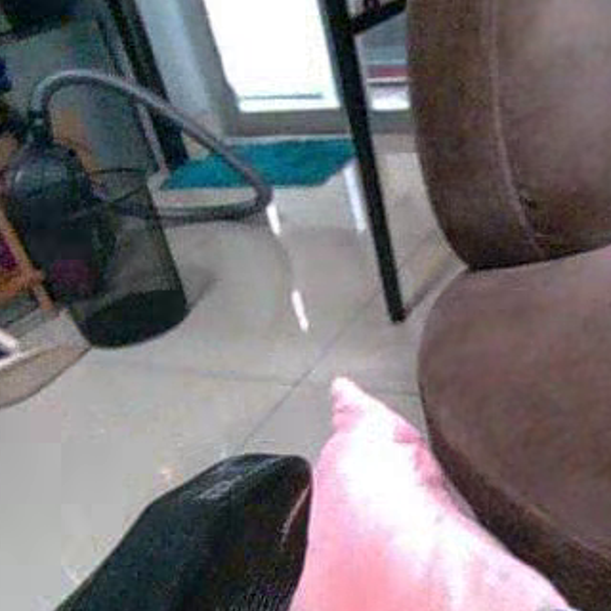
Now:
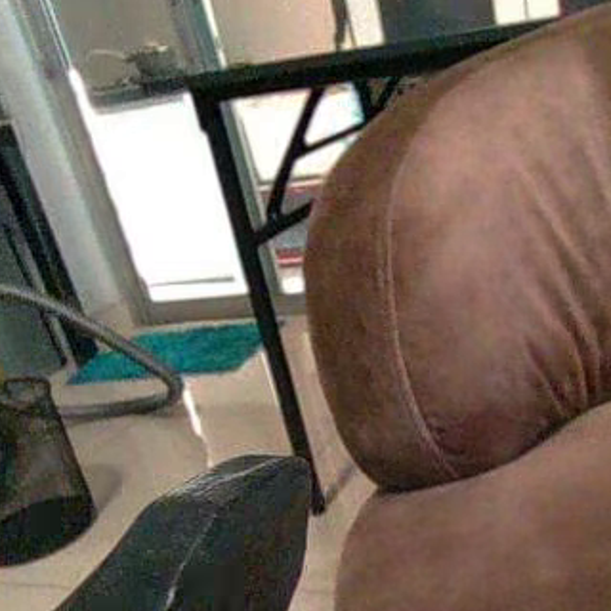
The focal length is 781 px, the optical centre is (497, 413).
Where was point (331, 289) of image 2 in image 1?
[433, 46]
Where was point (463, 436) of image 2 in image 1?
[552, 214]
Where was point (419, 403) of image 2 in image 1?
[512, 173]
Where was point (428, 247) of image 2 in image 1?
[535, 7]
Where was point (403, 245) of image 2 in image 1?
[510, 2]
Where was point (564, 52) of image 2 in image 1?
out of view
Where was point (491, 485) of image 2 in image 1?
[576, 265]
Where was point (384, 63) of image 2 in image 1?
out of view
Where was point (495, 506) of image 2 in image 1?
[579, 280]
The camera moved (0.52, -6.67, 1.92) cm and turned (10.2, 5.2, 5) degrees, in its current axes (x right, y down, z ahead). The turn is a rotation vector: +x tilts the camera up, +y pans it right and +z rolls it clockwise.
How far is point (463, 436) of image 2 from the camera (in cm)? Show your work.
Same point in image 1: (552, 214)
Lens distortion: small
With the camera's turn undone = (552, 214) rotated by (-10.2, -5.2, -5) degrees = (469, 356)
Parallax in y = 356 - 436 = -80 px
Pixels from centre = 356 - 413 = -57 px
Depth = (focal length * move down - pixels from centre * move ahead) / parallax = (781 * (-6.67) - (-57) * 1.92) / (-80) = (-5209.27 - (-109.44)) / (-80) = -5099.83 / (-80) = 63.7 cm
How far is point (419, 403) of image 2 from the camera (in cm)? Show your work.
Same point in image 1: (512, 173)
Lens distortion: small
With the camera's turn undone = (512, 173) rotated by (-10.2, -5.2, -5) degrees = (427, 321)
Parallax in y = 321 - 403 = -82 px
Pixels from centre = 321 - 413 = -92 px
Depth = (focal length * move down - pixels from centre * move ahead) / parallax = (781 * (-6.67) - (-92) * 1.92) / (-82) = (-5209.27 - (-176.64)) / (-82) = -5032.63 / (-82) = 61.4 cm
